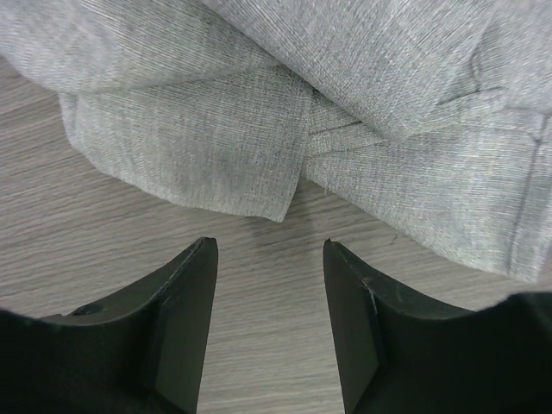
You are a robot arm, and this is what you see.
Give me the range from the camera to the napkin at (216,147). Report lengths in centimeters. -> Maybe 14.8 centimeters.
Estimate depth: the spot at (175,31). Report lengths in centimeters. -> The depth is 11.4 centimeters.
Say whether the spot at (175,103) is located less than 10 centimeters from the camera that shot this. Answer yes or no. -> no
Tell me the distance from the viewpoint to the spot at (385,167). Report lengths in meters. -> Estimated at 0.162 meters.
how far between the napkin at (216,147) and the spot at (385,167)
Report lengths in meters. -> Estimated: 0.080 meters.
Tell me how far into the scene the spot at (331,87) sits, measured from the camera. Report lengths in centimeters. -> 12.4 centimeters, roughly.
